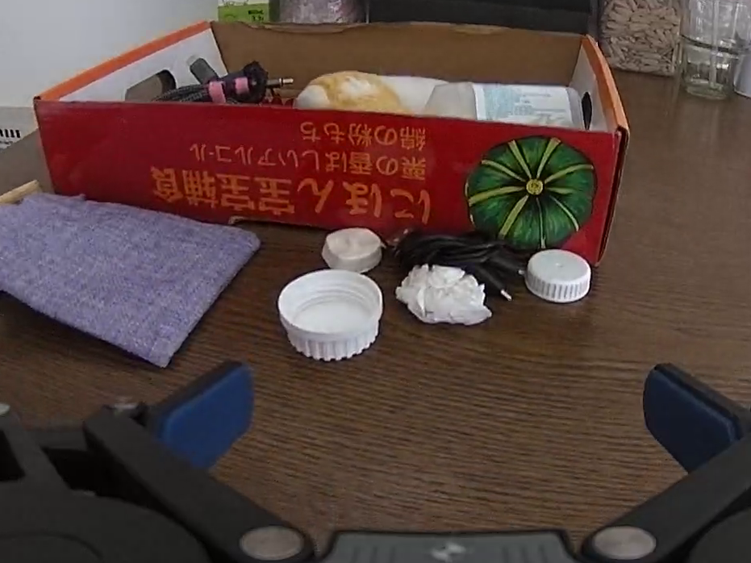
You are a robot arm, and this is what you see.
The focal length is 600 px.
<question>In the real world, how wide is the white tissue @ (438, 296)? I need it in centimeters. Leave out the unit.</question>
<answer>2.3</answer>
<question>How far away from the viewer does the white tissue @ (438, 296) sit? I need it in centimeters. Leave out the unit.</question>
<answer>24.1</answer>
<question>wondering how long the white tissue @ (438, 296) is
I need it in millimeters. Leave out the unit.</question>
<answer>37</answer>
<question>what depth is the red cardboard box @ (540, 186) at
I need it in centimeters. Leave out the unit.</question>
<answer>26.6</answer>
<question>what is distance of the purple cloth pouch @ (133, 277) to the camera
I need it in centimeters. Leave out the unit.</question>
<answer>23.7</answer>
